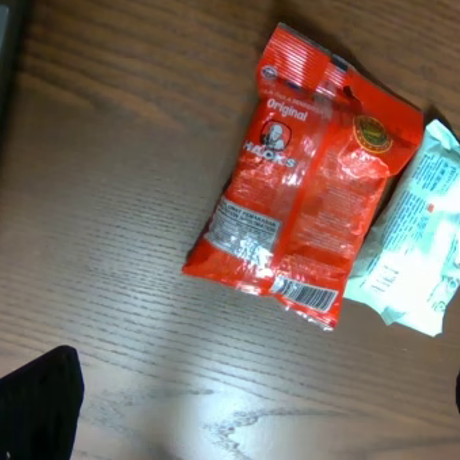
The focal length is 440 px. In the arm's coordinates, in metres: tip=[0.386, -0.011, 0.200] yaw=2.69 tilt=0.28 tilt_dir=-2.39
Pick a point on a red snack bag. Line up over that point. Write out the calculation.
Red snack bag: pixel (334, 136)
Going straight down, the gripper lands at: (234, 215)
Error right in the image ≈ 0.059 m
Error up in the image ≈ 0.048 m
Image right, in the arm's axes = (cos(yaw), sin(yaw)) = (cos(2.69), sin(2.69)) = (-0.900, 0.436)
Image up, in the arm's axes = (-sin(yaw), cos(yaw)) = (-0.436, -0.900)
Move = error right · image right + error up · image up = 0.059 · (-0.900, 0.436) + 0.048 · (-0.436, -0.900) = (-0.074, -0.017) m
New position = tip + move = (0.386, -0.011) + (-0.074, -0.017) = (0.312, -0.028) m
Length of the move = √((-0.074)² + (-0.017)²) = 0.076 m
Lined up before moving (within 0.02 m)? 0.076 ≥ 0.02, so no
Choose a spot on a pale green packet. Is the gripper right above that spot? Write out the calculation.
Pale green packet: pixel (451, 206)
Going straight down, the gripper lands at: (234, 215)
Error right in the image ≈ 0.140 m
Error up in the image ≈ 0.005 m
Image right, in the arm's axes = (cos(yaw), sin(yaw)) = (cos(2.69), sin(2.69)) = (-0.900, 0.436)
Image up, in the arm's axes = (-sin(yaw), cos(yaw)) = (-0.436, -0.900)
Move = error right · image right + error up · image up = 0.140 · (-0.900, 0.436) + 0.005 · (-0.436, -0.900) = (-0.128, 0.057) m
New position = tip + move = (0.386, -0.011) + (-0.128, 0.057) = (0.258, 0.046) m
Length of the move = √((-0.128)² + 0.057²) = 0.140 m
Lined up (within 0.02 m)? 0.140 ≥ 0.02, so no
